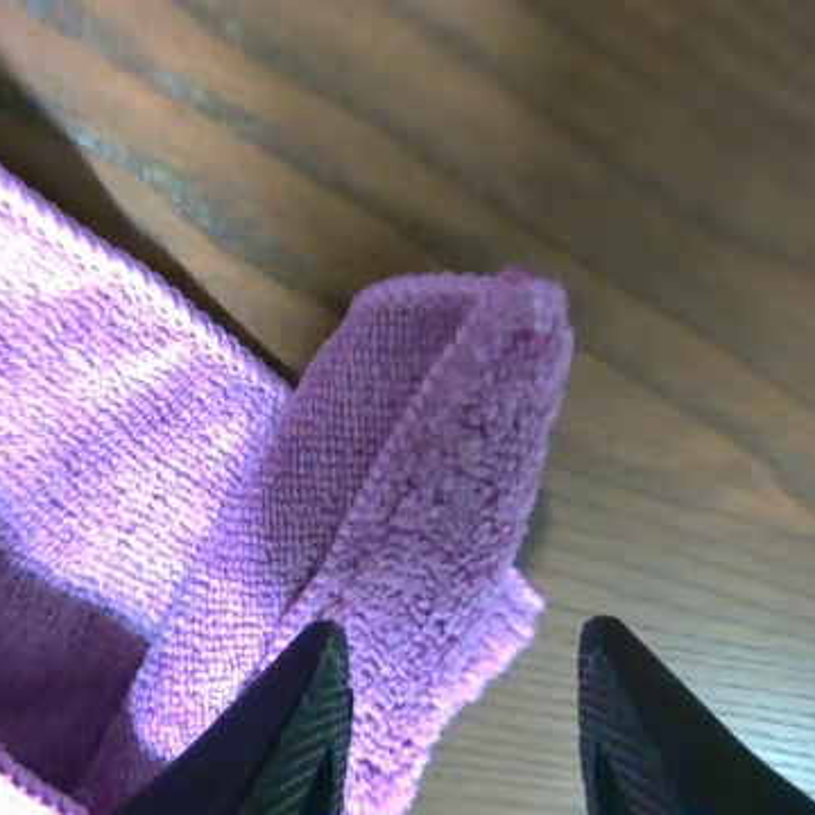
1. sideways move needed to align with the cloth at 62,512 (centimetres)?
Roughly 6.5 centimetres left for the cloth at 62,512.
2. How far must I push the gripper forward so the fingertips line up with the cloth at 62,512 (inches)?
Around 1.2 inches to go.
